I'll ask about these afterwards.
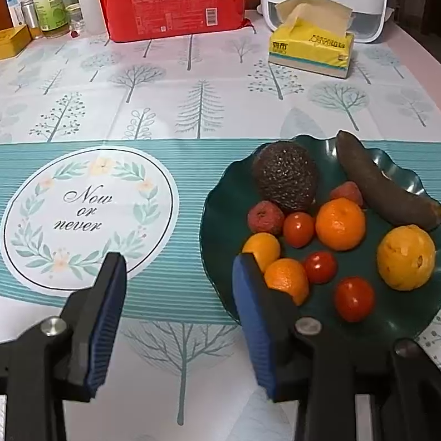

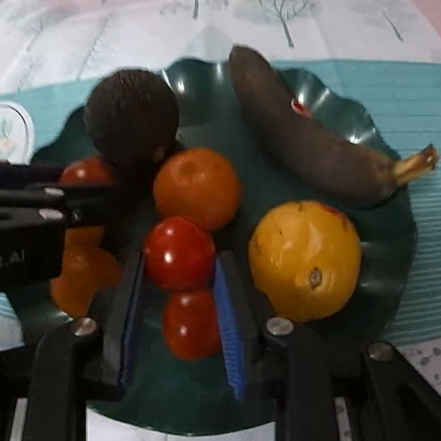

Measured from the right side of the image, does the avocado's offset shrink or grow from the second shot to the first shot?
Shrink
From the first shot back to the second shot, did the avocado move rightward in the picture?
No
